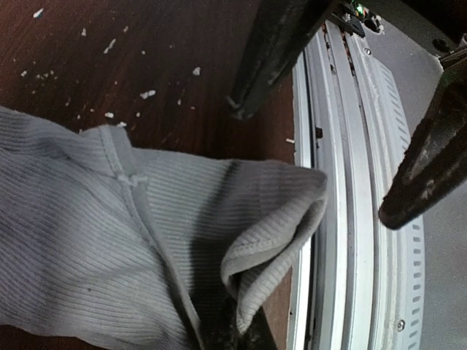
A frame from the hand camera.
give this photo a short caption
grey ribbed fabric beside metal rails
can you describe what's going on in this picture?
a grey ribbed piece of fabric with a seam and a folded-over end lies on a dark brown surface scattered with small pale crumbs or flakes. two dark gripper fingers reach in from the top and right, and silvery-white metal rails run down the right side next to a pale panel with slots.
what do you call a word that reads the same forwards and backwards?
it's called a palindrome, like "level".
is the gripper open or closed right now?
open, fingers apart
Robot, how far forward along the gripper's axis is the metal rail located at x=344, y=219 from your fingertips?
2.5 inches.
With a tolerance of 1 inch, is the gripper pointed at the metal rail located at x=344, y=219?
No.
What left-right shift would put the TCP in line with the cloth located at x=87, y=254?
2.1 inches to the left.
